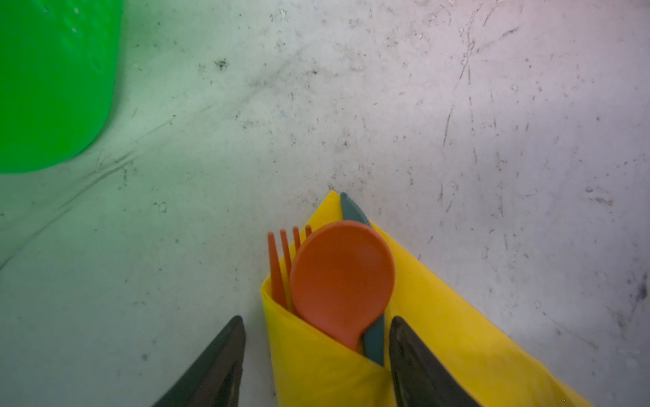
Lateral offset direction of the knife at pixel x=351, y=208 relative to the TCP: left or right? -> right
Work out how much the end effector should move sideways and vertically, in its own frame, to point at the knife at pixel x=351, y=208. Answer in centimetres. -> right by 1.6 cm; up by 3.8 cm
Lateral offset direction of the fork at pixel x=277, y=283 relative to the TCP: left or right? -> left
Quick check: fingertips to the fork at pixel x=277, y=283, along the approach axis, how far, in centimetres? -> 1.1 cm
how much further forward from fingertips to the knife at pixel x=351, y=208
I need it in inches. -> 1.2 in
